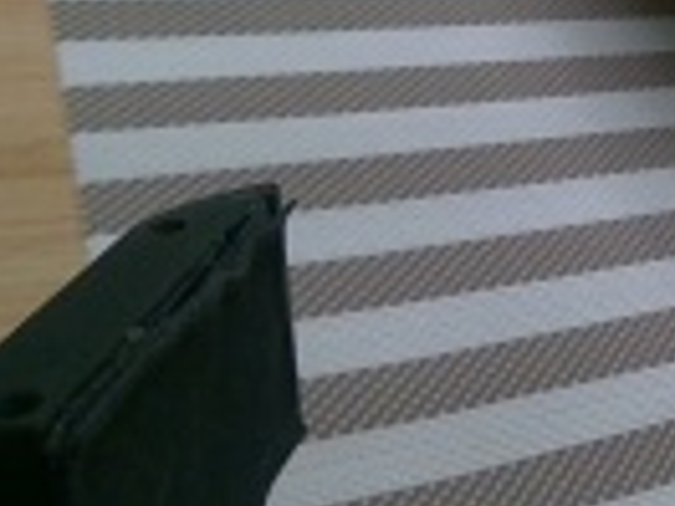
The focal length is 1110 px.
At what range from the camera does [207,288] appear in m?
0.086

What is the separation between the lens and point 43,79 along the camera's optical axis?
0.734 ft

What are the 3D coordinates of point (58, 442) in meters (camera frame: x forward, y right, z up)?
(0.069, -0.015, -0.010)

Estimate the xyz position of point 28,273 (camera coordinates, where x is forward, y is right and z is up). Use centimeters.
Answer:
(20.1, -4.8, -0.3)

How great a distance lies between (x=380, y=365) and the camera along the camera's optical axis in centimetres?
19.9

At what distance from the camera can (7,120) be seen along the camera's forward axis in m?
0.217

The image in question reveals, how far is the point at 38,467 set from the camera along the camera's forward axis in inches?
2.71

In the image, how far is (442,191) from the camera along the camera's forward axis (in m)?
0.223

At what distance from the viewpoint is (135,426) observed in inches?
2.97

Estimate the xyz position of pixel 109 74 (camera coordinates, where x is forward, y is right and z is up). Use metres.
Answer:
(0.227, -0.041, 0.034)

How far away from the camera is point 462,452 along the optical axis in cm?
19.2

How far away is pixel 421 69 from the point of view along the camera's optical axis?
240mm
